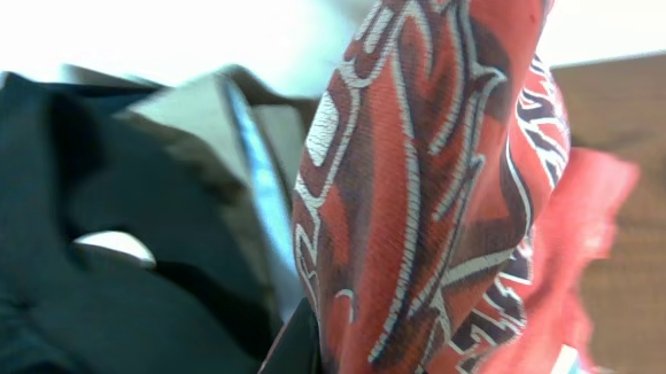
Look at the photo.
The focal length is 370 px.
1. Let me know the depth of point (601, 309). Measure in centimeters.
24.7 cm
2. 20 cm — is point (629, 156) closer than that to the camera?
No
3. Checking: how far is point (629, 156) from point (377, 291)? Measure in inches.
12.2 in
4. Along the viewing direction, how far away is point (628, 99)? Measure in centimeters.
28.9 cm
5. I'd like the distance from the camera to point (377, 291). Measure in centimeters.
6.1 cm
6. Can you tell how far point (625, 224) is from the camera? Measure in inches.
10.3 in
